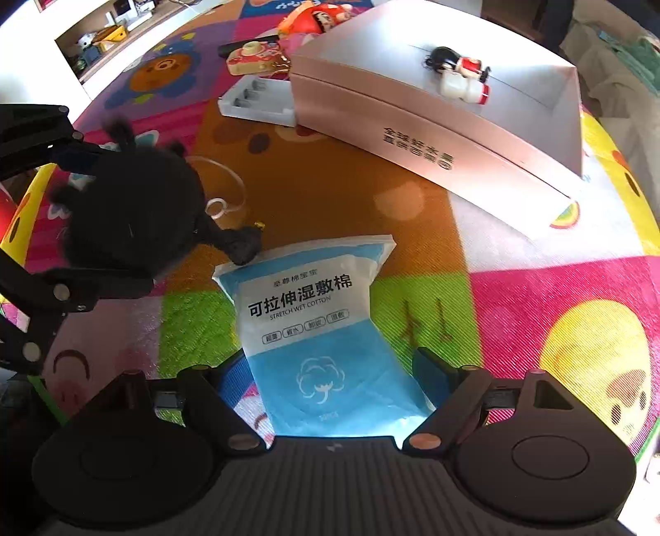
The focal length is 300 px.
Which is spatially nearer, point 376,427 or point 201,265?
point 376,427

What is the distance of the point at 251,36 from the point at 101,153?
11.25 inches

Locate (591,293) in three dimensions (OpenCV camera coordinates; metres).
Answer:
(0.184, 0.012, 0.163)

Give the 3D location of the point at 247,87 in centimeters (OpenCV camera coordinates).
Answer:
(-7.6, -16.6, 22.6)

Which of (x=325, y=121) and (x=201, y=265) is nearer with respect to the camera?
(x=201, y=265)

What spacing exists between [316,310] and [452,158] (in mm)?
128

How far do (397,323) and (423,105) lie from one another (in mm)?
124

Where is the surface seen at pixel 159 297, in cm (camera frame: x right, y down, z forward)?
(-11.3, 1.3, 17.5)

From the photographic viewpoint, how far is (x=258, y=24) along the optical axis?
297mm

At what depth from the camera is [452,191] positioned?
0.192 metres

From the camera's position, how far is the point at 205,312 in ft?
0.561

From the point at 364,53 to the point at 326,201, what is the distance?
15.7 centimetres

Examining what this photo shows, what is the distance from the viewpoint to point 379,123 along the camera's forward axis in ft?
0.586

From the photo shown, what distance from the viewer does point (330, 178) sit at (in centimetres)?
20.3

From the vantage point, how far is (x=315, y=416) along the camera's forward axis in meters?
0.098

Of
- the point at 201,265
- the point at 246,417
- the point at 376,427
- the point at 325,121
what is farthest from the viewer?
the point at 325,121

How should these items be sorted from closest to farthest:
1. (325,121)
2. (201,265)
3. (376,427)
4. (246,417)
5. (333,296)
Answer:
(376,427), (333,296), (246,417), (201,265), (325,121)

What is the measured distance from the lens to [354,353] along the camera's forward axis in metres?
0.105

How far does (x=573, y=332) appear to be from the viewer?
6.18 inches

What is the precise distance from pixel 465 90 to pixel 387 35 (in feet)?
0.324

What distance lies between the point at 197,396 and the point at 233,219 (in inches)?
5.65

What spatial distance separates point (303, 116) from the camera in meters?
0.210

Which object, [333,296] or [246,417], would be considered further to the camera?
[246,417]
